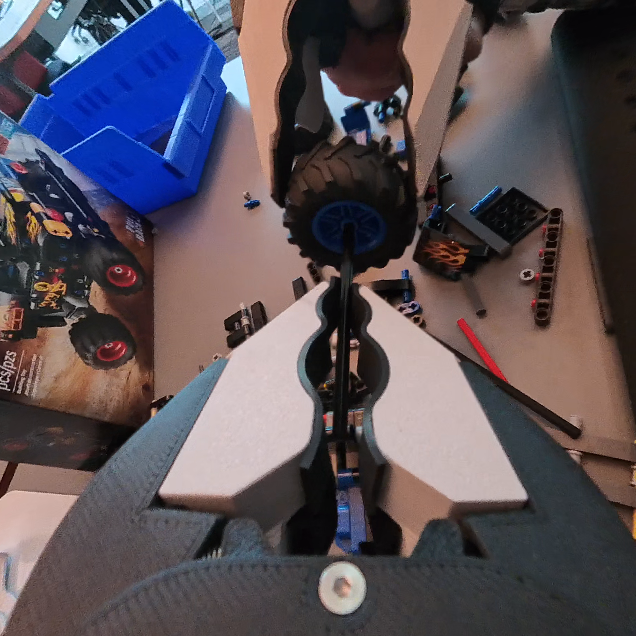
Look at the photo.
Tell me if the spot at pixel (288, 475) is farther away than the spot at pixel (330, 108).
Nope

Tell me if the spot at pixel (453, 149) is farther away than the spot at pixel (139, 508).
Yep

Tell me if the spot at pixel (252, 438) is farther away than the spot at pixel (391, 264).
Nope

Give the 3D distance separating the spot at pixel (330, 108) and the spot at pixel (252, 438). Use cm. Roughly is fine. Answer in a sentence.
The straight-line distance between the spot at pixel (330, 108) and the spot at pixel (252, 438) is 38 cm.

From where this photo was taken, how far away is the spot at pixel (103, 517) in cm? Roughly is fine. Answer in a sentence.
The spot at pixel (103, 517) is at a depth of 6 cm.

